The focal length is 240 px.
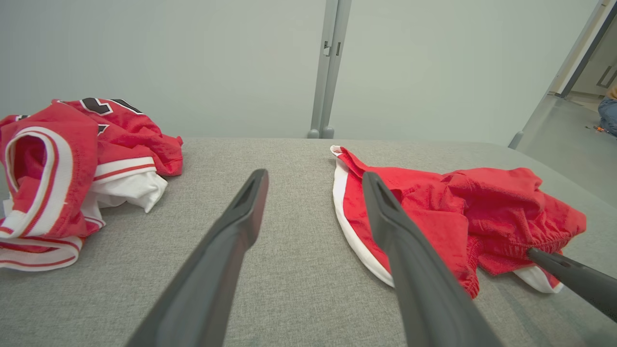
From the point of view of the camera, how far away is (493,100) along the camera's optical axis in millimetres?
868

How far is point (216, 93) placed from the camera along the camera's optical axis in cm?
61.9

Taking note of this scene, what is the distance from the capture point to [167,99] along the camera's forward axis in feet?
1.964

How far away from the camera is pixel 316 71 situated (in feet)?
2.128

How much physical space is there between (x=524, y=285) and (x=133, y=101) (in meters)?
0.800

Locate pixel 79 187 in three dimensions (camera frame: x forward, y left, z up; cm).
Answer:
(17.7, 18.0, -1.7)

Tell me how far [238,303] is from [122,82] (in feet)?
2.059

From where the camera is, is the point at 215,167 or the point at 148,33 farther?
the point at 148,33

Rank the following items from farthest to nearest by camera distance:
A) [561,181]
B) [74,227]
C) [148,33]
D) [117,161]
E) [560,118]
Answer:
[560,118]
[148,33]
[561,181]
[117,161]
[74,227]

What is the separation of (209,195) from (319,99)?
1.681 ft

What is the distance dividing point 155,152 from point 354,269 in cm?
25.2

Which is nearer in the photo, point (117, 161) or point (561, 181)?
point (117, 161)

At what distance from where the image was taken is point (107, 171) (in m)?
0.204

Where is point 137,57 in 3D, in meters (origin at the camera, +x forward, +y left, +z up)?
(0.531, 0.399, 0.254)

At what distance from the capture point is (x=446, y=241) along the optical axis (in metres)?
0.195

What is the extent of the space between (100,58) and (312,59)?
50.2cm

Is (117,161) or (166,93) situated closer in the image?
(117,161)

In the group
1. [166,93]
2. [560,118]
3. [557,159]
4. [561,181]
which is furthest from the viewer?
[560,118]

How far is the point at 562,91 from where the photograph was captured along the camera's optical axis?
3078mm

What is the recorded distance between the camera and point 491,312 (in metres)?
0.196

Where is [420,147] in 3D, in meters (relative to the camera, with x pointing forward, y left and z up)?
(0.467, -0.224, 0.038)

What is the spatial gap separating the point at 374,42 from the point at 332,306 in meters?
0.676

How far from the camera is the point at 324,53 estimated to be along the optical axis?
24.78 inches
